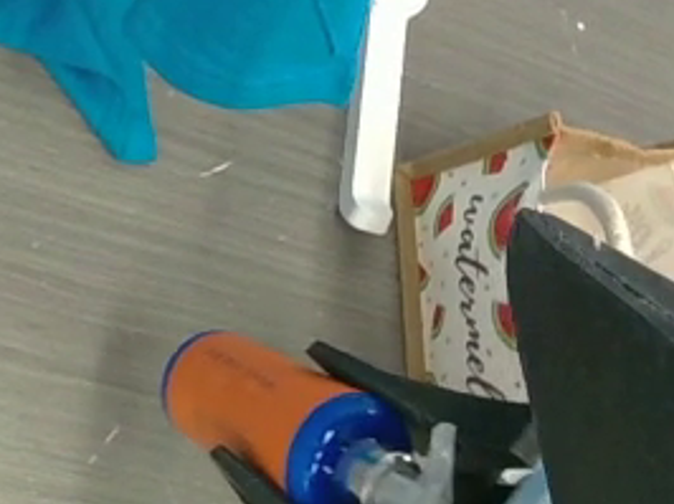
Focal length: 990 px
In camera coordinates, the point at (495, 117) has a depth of 0.750 m.
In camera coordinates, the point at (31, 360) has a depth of 0.554 m.
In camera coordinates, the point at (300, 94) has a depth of 0.431 m.
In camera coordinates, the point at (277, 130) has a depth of 0.656 m.
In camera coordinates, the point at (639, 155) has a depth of 0.616 m.
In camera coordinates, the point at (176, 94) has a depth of 0.623 m.
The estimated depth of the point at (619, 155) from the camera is 0.610 m.
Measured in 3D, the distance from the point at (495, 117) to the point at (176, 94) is 0.254 m.
